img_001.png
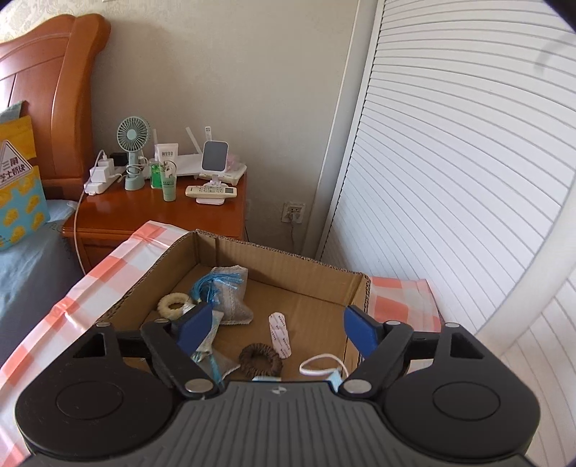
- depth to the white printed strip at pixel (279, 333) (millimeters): 316
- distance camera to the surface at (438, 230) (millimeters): 432
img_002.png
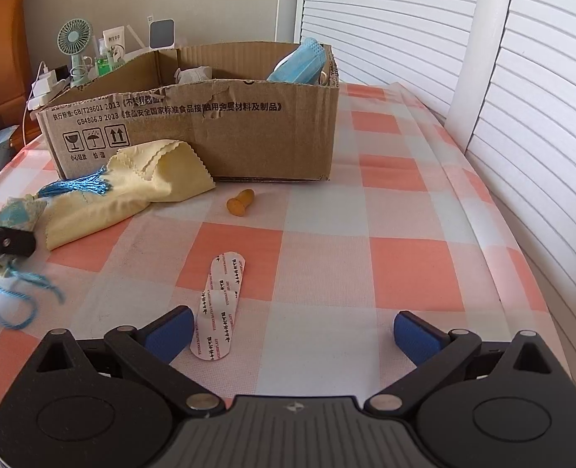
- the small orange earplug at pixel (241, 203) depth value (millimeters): 208
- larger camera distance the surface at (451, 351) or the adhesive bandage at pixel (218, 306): adhesive bandage at pixel (218, 306)
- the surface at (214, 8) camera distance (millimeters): 776
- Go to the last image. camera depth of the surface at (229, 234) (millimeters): 199
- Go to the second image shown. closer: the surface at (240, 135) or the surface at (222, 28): surface at (240, 135)
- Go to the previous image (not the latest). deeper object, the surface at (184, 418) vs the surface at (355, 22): surface at (355, 22)
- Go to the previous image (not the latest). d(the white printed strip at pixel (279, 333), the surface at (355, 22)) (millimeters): 908
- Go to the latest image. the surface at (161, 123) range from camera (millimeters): 200
